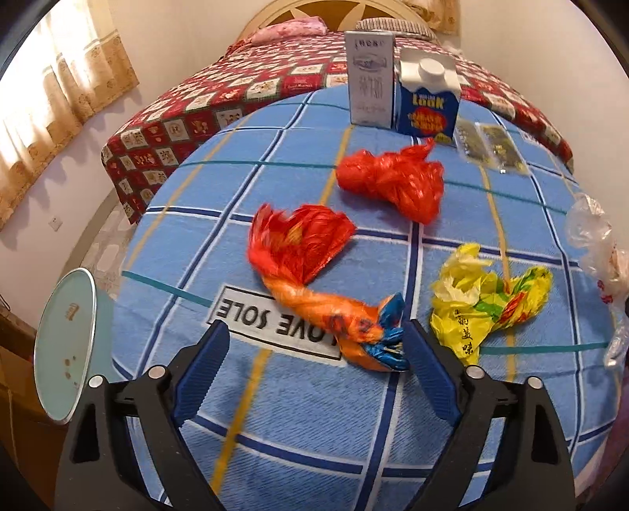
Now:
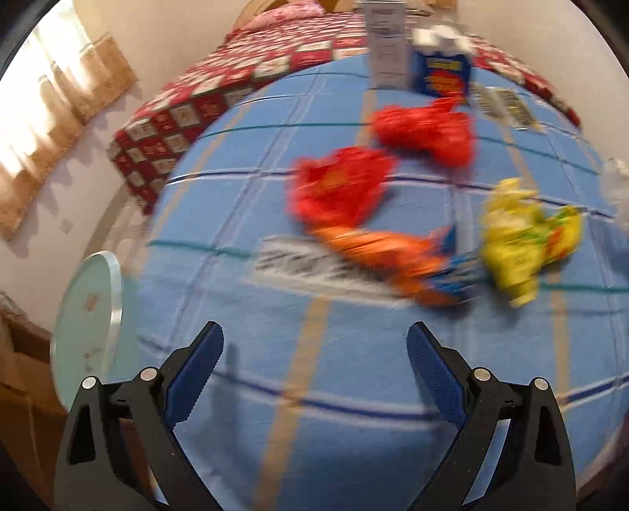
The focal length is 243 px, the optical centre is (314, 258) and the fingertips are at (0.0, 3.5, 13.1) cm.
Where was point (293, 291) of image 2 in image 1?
[245, 340]
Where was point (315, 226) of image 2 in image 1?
[270, 280]
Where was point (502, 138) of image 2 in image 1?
[481, 183]
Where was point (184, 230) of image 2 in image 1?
[155, 267]
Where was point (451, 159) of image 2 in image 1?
[415, 214]
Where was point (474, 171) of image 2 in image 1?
[442, 224]
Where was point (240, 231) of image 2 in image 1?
[204, 275]
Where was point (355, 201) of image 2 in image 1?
[309, 258]
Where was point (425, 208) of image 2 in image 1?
[382, 265]
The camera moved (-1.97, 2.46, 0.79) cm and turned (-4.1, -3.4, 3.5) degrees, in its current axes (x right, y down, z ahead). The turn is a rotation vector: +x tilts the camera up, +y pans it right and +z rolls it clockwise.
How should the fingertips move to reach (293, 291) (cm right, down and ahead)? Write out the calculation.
Same point in image 1: (245, 340)
Lens distortion: too large to triangulate
Estimated depth ≈ 13.8 cm
Right of the camera = (x - centre x) × depth / focal length = (293 - 314) × 13.8 / 243 = -1.2 cm
Down from the camera = (y - centre y) × depth / focal length = (291 - 258) × 13.8 / 243 = 1.9 cm
Offset = (right, down, depth) - fingertips = (-1.2, 1.9, 13.8) - (0.0, 3.5, 13.1) = (-1.2, -1.6, 0.7) cm
Between the fingers? maybe
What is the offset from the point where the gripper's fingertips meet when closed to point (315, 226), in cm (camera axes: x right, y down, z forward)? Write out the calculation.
Same point in image 1: (270, 280)
Lens distortion: small
Without the rotation = (270, 280) rotated by (4.1, 3.4, -3.5) degrees = (286, 265)
Disparity in y = 265 - 226 = 39 px
Pixels from centre = 265 - 258 = 7 px
Depth = (focal length × move down - pixels from centre × move ahead) / disparity = (243 × 2.46 - 7 × 0.79) / 39 = (597.78 - 5.53) / 39 = 592.25 / 39 = 15.2 cm
Right of the camera = (x - centre x) × depth / focal length = (315 - 314) × 15.2 / 243 = 0.1 cm
Down from the camera = (y - centre y) × depth / focal length = (226 - 258) × 15.2 / 243 = -2.0 cm
Offset = (right, down, depth) - fingertips = (0.1, -2.0, 15.2) - (0.0, 3.5, 13.1) = (0.1, -5.5, 2.1) cm
Between the fingers? no
